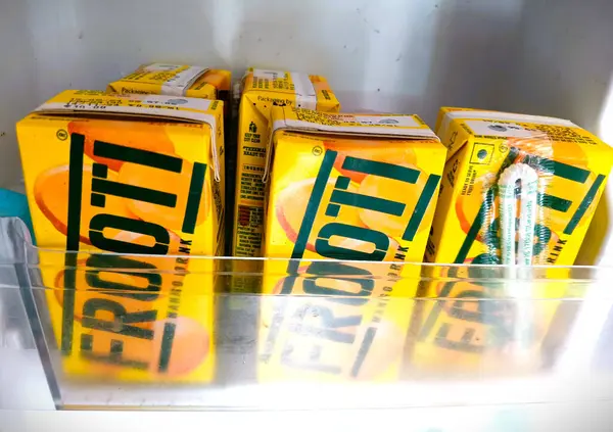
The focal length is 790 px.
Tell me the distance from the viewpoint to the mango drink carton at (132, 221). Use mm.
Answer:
272
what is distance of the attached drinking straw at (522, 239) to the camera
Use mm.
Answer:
290
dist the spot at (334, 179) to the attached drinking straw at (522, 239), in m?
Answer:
0.075
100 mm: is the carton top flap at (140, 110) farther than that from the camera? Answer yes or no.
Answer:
yes
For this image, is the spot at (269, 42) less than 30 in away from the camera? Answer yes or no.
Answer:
yes
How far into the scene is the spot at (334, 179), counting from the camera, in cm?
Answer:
27.1
